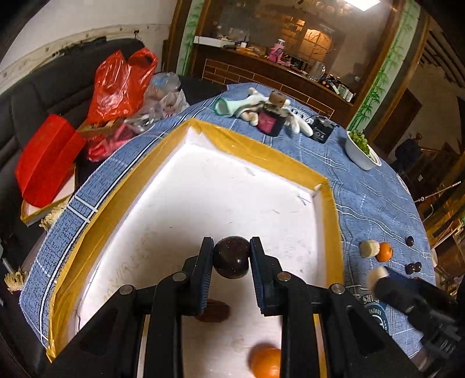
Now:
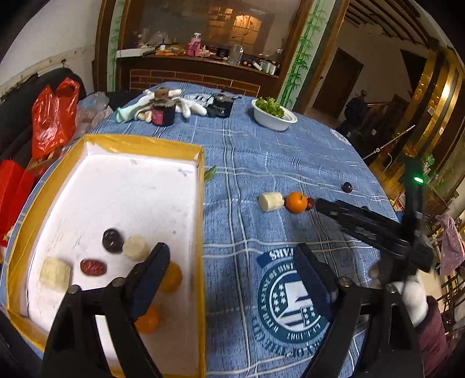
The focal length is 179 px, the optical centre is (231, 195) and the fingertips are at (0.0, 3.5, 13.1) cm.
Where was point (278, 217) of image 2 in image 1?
[370, 263]
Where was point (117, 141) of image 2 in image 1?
[233, 140]
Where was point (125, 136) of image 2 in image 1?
[243, 137]
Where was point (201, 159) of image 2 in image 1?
[328, 194]
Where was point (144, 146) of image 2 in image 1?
[266, 157]
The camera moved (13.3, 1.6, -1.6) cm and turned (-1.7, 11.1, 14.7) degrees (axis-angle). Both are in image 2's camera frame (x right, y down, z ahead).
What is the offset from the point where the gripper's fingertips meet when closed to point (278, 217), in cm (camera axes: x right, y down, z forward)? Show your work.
Match in image 1: (370, 263)
Lens distortion: too large to triangulate
Estimated depth ≈ 27.6 cm
Right of the camera = (x - centre x) · depth / focal length = (278 - 231) · 27.6 / 179 = 7.2 cm
Down from the camera = (y - centre y) · depth / focal length = (217 - 195) · 27.6 / 179 = 3.4 cm
From the fingertips = (right, down, depth) - fingertips = (7.2, 3.4, 27.6) - (0.0, 3.5, 13.1) = (7.2, -0.1, 14.5) cm
Between the fingers? no
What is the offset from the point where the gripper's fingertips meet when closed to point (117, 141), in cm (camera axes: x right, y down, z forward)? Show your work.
Match in image 1: (233, 140)
Lens distortion: too large to triangulate
Estimated depth ≈ 25.3 cm
Right of the camera ≈ -19.7 cm
Down from the camera ≈ -9.3 cm
From the fingertips = (right, down, depth) - fingertips = (-19.7, -9.3, 25.3) - (0.0, 3.5, 13.1) = (-19.7, -12.8, 12.2) cm
Between the fingers? no
